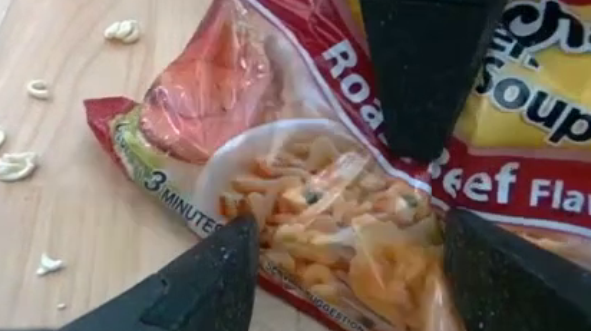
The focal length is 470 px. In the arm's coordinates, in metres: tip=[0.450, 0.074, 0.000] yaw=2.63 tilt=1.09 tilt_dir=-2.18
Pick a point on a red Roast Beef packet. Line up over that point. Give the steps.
Red Roast Beef packet: at (421, 178)
Going straight down, the gripper lands at: (350, 242)
Offset right in the image ≈ 0.011 m
Offset up in the image ≈ 0.006 m
Image right, in the arm's axes = (cos(yaw), sin(yaw)) = (cos(2.63), sin(2.63)) = (-0.872, 0.490)
Image up, in the arm's axes = (-sin(yaw), cos(yaw)) = (-0.490, -0.872)
Move = offset right × image right + offset up × image up = 0.011 × (-0.872, 0.490) + 0.006 × (-0.490, -0.872) = (-0.013, 0.000) m
New position = tip + move = (0.450, 0.074) + (-0.013, 0.000) = (0.437, 0.074) m
Distance to move = √((-0.013)² + 0.000²) = 0.013 m
Already lined up (within 0.02 m)? 0.013 < 0.02, so yes
